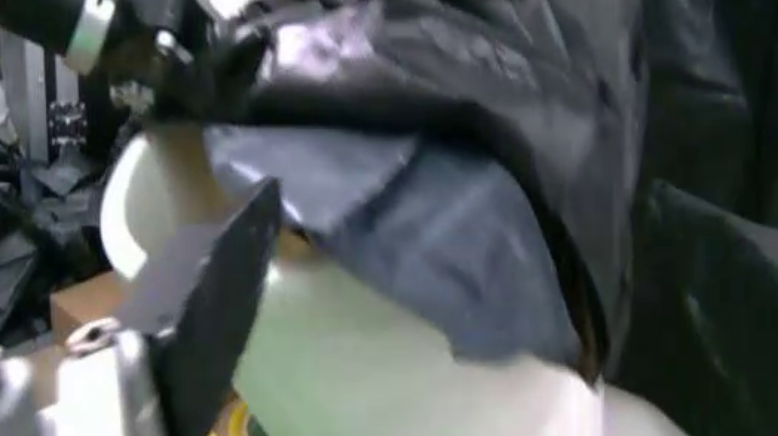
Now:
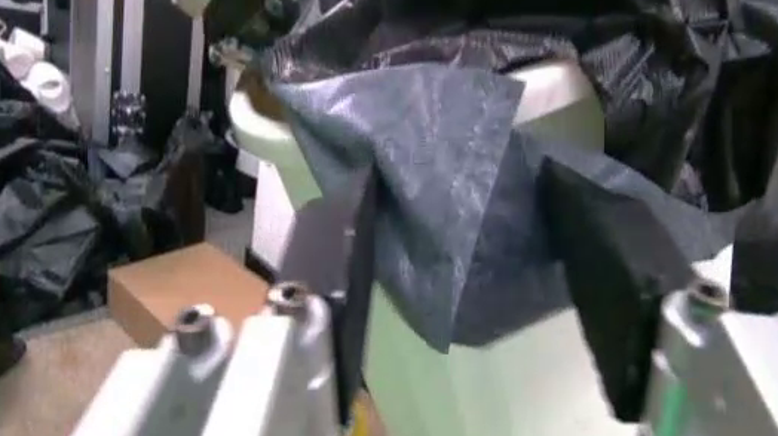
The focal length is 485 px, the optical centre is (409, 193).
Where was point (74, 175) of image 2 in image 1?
[5, 201]
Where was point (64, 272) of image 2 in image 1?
[2, 302]
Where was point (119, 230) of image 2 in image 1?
[60, 252]
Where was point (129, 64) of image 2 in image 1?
[64, 73]
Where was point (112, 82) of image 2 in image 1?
[47, 92]
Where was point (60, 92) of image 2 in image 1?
out of view
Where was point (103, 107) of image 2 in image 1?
[39, 119]
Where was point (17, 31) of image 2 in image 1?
out of view
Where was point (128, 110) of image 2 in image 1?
[67, 120]
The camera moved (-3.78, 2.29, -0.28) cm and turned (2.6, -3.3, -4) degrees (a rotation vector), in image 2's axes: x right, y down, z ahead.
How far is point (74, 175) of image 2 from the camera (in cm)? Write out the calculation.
Same point in image 1: (5, 201)
Lens distortion: small
Corrected for the turn = (5, 201) rotated by (-2.6, 3.3, 4) degrees = (50, 196)
Shift in x = 50 - 74 = -24 px
Pixels from centre = 50 - 409 = -359 px
Depth = (focal length * move right - pixels from centre * move ahead) / shift = (485 * (-3.78) - (-359) * (-0.28)) / (-24) = (-1833.3 - 100.52) / (-24) = -1933.82 / (-24) = 80.6 cm
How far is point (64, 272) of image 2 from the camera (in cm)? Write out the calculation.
Same point in image 1: (2, 302)
Lens distortion: small, but non-square pixels can throw off triangulation
Depth ~ 74.4 cm
